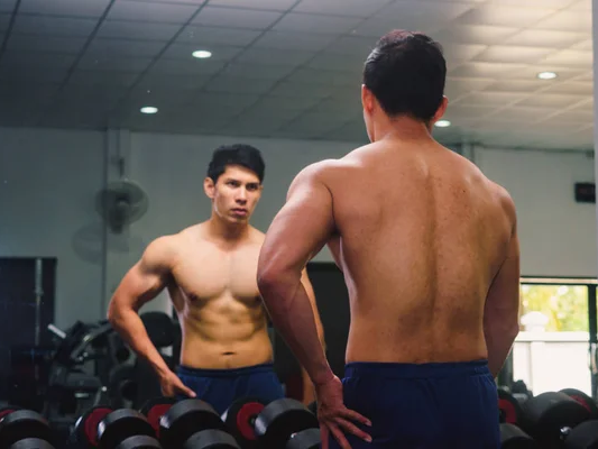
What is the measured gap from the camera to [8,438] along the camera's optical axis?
10.9ft

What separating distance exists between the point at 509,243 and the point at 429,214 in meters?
0.25

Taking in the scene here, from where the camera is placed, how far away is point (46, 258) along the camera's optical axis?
14.8ft

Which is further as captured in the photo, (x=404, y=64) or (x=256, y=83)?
(x=256, y=83)

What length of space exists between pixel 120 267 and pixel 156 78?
3.24ft

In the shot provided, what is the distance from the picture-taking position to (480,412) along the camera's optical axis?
5.87ft

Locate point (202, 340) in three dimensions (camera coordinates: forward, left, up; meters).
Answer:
(3.57, 0.36, -0.43)

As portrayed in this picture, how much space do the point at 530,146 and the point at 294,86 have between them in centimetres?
129

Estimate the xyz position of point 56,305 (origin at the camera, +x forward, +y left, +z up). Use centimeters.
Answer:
(447, 112, -38)

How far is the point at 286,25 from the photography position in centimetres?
472

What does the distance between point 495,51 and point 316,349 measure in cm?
355

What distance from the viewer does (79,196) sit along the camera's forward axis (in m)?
4.56

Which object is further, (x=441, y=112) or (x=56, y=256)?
(x=56, y=256)

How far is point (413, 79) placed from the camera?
1.86 metres

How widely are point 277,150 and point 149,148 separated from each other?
0.62m

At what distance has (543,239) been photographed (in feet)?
17.1

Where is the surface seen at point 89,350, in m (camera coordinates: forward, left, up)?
(4.33, 0.94, -0.57)

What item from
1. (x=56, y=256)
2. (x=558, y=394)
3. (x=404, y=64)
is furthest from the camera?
(x=56, y=256)

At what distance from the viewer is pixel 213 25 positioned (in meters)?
4.67

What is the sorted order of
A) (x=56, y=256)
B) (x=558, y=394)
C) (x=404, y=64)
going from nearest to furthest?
(x=404, y=64) < (x=558, y=394) < (x=56, y=256)

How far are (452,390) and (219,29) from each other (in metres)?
3.25

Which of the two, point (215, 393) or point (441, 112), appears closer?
point (441, 112)

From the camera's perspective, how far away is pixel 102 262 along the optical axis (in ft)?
14.7
